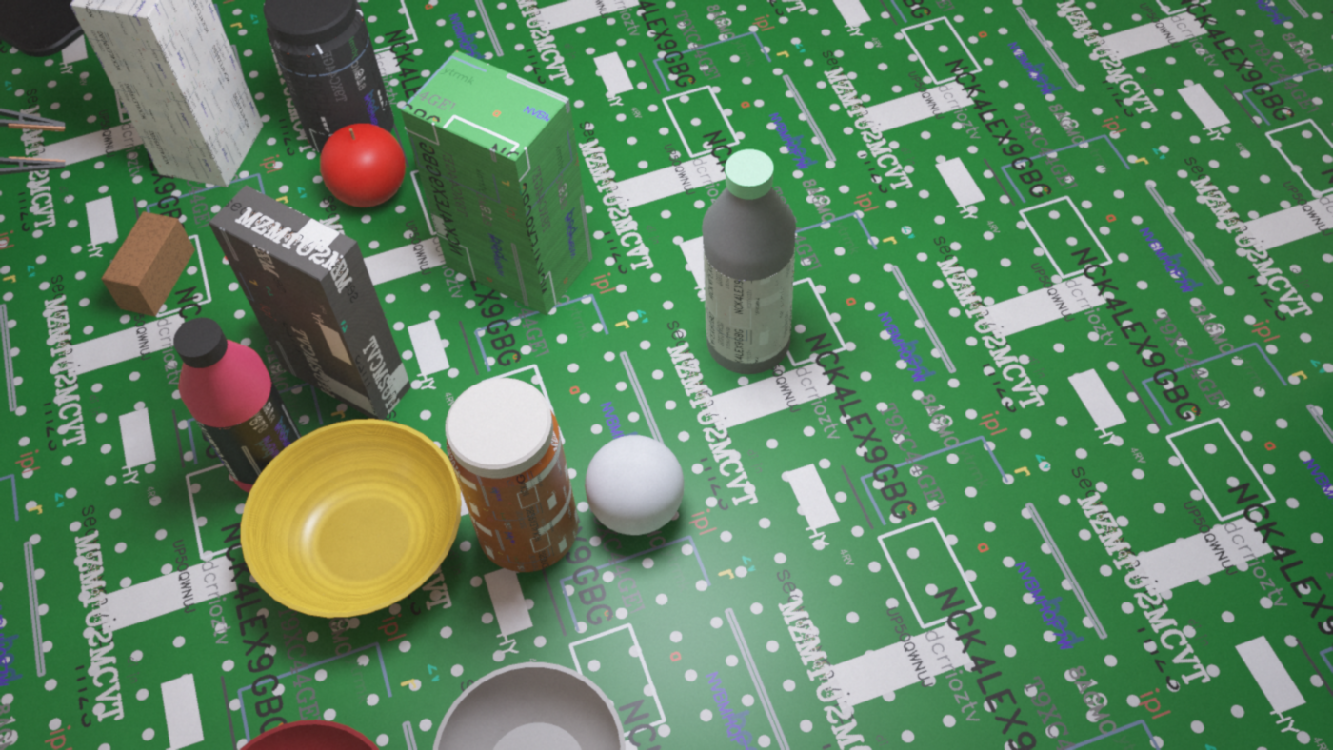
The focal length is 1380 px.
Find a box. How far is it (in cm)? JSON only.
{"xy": [175, 83], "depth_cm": 103.7}
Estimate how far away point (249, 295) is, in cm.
95.1
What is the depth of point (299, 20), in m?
1.036
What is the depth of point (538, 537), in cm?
89.1
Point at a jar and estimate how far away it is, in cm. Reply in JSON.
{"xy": [512, 474], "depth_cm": 82.3}
